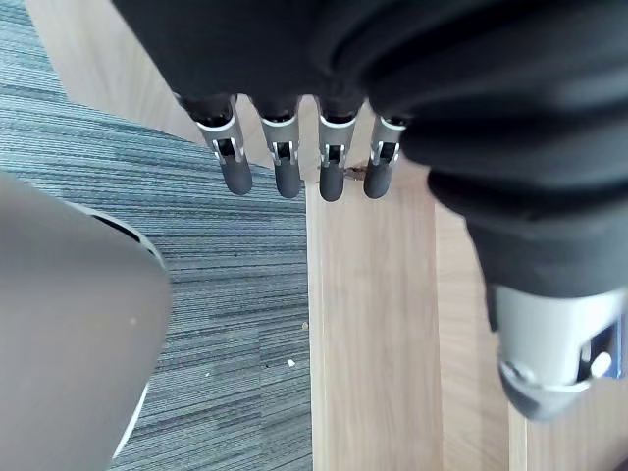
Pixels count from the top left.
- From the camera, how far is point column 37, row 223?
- ~4.8 in
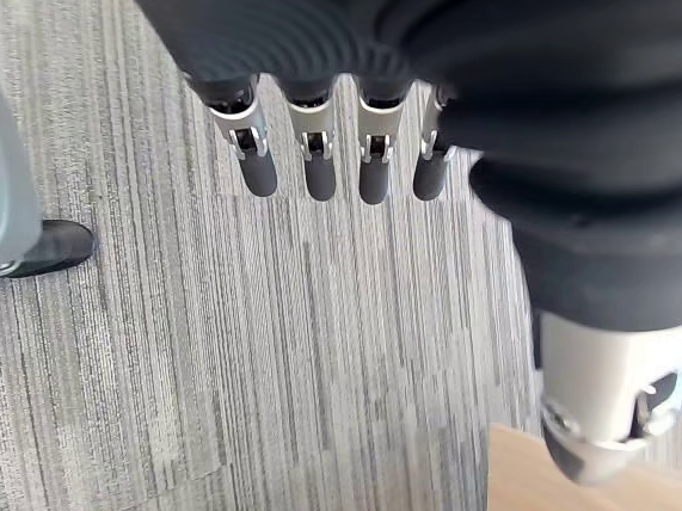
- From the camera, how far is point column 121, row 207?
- ~21.7 in
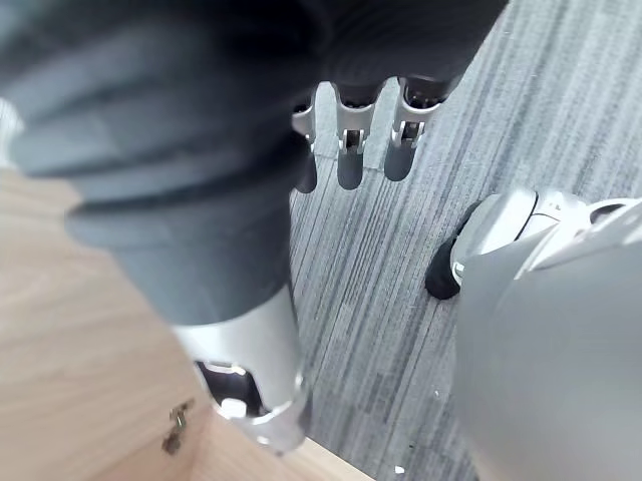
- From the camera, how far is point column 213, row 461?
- ~27.3 in
